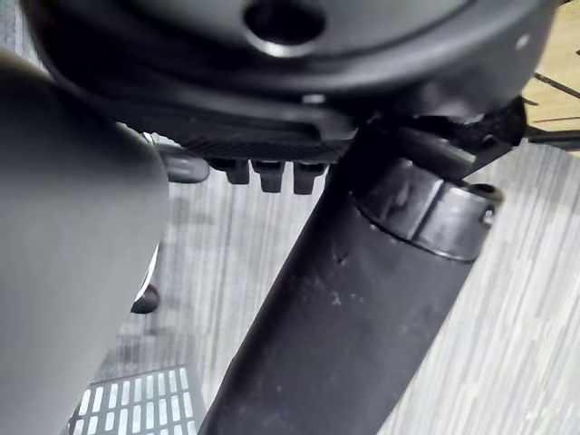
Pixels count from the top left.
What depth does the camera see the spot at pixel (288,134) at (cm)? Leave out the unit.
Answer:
6.2
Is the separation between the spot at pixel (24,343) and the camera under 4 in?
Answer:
yes
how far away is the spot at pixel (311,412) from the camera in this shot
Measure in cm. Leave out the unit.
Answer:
6.5
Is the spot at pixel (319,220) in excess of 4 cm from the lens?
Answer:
yes
